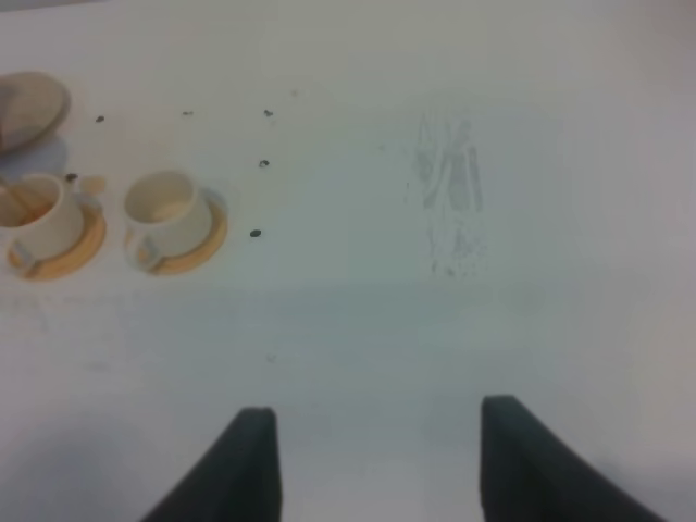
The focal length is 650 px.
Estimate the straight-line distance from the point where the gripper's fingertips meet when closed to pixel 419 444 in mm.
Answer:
255

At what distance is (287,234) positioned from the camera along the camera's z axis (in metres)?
0.472

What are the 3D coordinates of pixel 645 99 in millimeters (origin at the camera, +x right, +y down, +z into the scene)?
(232, -129, 513)

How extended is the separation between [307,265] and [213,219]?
84 mm

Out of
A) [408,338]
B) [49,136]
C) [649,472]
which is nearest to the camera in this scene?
[649,472]

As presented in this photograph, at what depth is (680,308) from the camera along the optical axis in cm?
39.6

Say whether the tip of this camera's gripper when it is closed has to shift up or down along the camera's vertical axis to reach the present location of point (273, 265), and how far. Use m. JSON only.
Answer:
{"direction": "up", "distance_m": 0.031}

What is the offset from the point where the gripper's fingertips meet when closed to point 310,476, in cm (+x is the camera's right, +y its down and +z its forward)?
(-2.4, 8.4, 24.0)

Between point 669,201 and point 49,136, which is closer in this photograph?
point 669,201

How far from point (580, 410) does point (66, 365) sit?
1.032ft

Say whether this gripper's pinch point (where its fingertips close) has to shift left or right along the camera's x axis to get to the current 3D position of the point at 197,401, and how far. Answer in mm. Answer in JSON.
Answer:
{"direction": "left", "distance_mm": 94}

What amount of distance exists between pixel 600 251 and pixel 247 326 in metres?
0.235

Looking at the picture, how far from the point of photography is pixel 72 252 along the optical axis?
18.84 inches

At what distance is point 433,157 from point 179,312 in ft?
0.724

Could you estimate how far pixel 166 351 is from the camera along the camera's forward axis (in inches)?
16.61

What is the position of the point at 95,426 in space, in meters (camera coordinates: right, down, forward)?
(-0.149, 0.095, 0.392)

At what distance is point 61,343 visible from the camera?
17.21 inches

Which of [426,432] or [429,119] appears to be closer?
[426,432]

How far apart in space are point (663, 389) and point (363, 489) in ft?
0.571

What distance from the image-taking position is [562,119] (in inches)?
20.09

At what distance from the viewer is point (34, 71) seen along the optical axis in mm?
642

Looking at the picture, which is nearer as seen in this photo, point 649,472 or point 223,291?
point 649,472

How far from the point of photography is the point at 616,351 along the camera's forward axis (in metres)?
0.384

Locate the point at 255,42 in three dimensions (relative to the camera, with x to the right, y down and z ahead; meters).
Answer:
(-0.087, -0.213, 0.629)

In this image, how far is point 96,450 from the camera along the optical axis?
0.101 m

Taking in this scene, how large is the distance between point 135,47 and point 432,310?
1.397 feet

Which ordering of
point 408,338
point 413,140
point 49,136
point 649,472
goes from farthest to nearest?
point 49,136 → point 413,140 → point 408,338 → point 649,472
